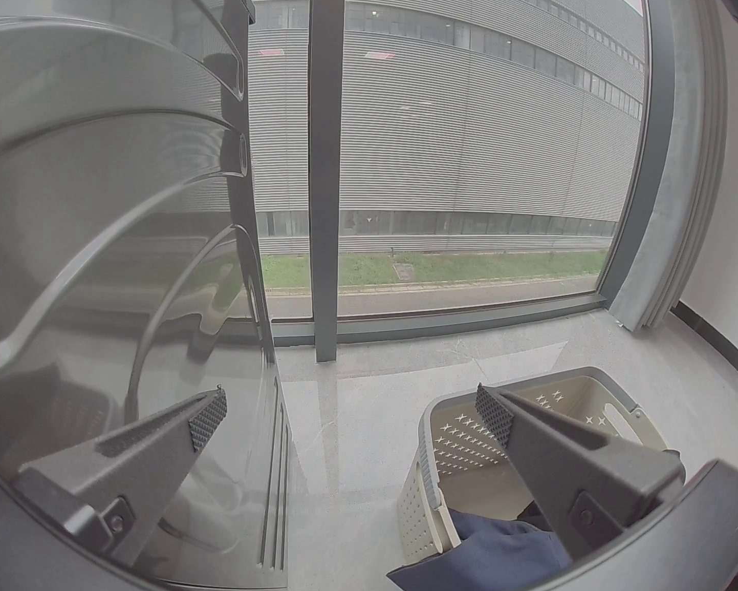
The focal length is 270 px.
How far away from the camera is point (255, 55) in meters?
0.449

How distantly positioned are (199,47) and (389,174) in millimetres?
659

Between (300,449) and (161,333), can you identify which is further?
(300,449)

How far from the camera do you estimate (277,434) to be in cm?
42.8

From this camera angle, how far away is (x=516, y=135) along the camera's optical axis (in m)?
0.717

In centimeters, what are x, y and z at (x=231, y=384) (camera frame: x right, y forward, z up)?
(-12.3, 22.0, -8.4)

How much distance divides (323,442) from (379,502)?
195 millimetres

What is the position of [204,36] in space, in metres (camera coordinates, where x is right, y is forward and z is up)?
(-0.113, 0.111, 0.179)

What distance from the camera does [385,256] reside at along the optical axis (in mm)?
865

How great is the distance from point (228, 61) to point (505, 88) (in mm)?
839

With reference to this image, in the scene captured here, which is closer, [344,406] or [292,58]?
[292,58]

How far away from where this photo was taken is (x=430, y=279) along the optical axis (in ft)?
3.134

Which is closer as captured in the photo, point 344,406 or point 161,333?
point 161,333

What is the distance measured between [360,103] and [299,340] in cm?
75.5

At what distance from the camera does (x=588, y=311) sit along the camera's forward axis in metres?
1.172

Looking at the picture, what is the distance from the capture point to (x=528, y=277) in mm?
1066

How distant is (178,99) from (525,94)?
3.197 feet

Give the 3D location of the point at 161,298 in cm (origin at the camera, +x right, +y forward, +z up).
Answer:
(-10.6, 11.4, -0.4)

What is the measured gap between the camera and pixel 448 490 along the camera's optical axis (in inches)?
20.64

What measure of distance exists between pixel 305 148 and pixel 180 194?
0.564 metres

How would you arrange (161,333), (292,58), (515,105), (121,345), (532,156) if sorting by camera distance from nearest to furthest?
(121,345) → (161,333) → (292,58) → (515,105) → (532,156)

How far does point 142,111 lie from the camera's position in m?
0.077

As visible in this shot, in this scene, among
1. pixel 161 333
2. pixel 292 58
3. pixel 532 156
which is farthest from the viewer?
pixel 532 156
